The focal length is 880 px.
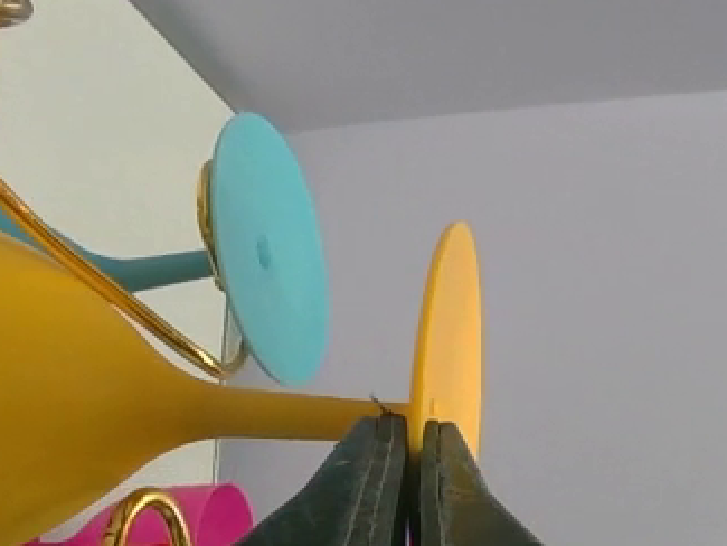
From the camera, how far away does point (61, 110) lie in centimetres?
70.2

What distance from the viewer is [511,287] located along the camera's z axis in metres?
0.925

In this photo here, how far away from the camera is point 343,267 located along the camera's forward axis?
0.987 m

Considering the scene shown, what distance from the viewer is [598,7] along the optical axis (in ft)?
2.636

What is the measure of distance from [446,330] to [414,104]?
2.795 ft

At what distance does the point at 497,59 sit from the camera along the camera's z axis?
894 millimetres

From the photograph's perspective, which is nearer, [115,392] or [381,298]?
[115,392]

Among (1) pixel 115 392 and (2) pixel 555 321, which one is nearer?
(1) pixel 115 392

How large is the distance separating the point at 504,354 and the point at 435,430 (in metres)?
0.790

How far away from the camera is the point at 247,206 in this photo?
0.236 metres

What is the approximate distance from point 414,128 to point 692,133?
306mm

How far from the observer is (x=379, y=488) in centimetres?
10.5

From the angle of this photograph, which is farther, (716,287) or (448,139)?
(448,139)

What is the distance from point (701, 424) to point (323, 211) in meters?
0.474

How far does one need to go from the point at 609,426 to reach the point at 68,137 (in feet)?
1.830

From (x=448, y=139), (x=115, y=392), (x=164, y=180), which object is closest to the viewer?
(x=115, y=392)

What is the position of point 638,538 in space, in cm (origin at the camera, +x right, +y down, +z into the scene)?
(26.8, 25.8, 81.7)

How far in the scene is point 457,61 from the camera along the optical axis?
2.967 ft

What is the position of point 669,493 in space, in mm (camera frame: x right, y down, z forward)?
(299, 215, 820)

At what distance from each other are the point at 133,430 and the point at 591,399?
2.511 feet

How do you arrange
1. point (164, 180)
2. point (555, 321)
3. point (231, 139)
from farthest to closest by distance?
1. point (555, 321)
2. point (164, 180)
3. point (231, 139)

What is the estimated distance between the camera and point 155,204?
817mm

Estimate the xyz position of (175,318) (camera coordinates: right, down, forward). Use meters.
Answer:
(-0.172, 0.043, 0.827)
